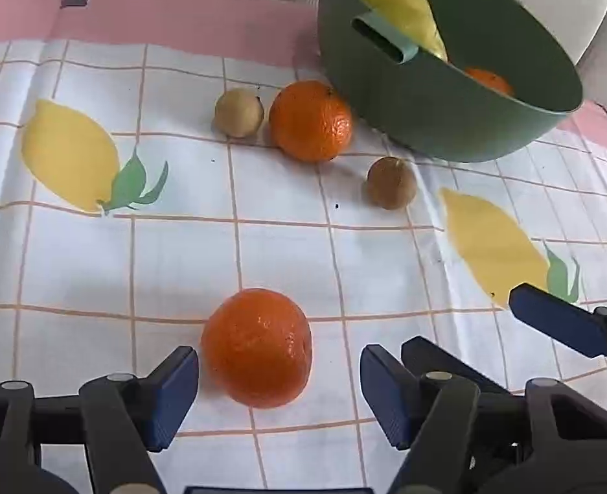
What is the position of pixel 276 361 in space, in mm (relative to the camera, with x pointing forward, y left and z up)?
(171, 9, -41)

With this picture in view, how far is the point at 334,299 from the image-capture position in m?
0.231

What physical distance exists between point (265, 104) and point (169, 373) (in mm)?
197

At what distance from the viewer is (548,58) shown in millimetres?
313

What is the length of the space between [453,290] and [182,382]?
17.6cm

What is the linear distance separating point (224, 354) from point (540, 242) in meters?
0.239

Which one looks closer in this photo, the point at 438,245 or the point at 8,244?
the point at 8,244

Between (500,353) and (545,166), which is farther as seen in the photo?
(545,166)

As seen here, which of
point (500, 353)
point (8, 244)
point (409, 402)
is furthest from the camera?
point (500, 353)

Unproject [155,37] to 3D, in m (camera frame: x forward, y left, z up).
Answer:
(0.271, 0.091, 0.131)

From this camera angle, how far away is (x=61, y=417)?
0.085 metres

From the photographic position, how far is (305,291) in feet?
0.745

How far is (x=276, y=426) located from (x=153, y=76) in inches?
7.70

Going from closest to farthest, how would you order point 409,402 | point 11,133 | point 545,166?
point 409,402
point 11,133
point 545,166

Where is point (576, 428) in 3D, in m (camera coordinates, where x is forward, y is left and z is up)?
(0.078, -0.053, -0.035)

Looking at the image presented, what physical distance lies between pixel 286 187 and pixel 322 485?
0.481 feet

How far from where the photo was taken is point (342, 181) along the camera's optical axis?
26.4cm

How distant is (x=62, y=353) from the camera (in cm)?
16.9

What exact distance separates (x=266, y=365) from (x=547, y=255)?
22.6 cm

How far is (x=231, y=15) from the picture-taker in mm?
315

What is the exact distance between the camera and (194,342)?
0.647 ft

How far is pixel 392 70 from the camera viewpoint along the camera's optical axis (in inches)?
9.38

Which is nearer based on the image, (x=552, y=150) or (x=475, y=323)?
(x=475, y=323)
